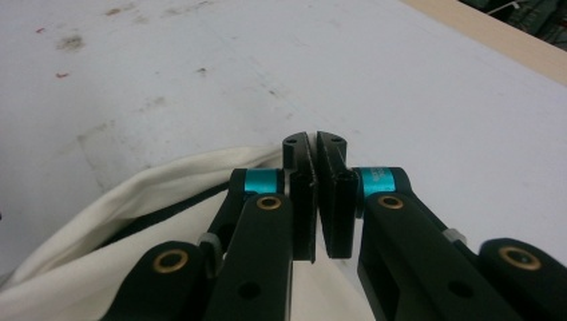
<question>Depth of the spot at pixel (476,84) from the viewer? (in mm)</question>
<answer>258 millimeters.</answer>
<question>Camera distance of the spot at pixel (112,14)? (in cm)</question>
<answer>34.6 centimeters.</answer>
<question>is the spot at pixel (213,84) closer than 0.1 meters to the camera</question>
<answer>No.</answer>
